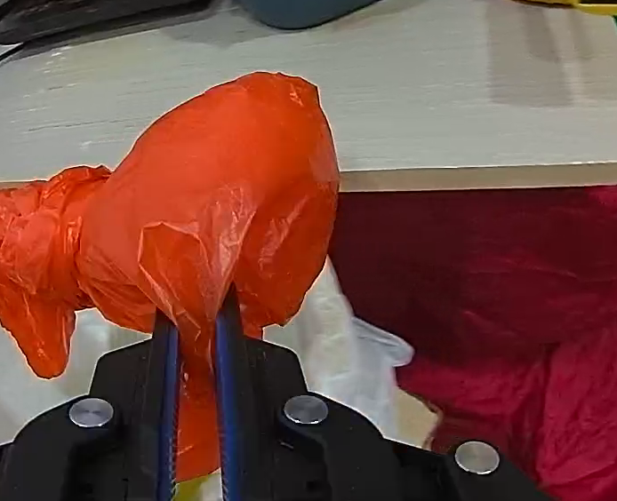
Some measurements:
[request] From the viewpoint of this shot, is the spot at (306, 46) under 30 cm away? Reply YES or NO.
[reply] NO
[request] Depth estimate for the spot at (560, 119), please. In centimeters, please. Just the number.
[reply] 28.2
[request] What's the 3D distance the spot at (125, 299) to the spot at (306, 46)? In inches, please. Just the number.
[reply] 12.9
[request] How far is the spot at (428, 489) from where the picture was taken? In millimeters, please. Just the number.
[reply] 76
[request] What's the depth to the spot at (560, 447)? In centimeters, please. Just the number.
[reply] 62.2
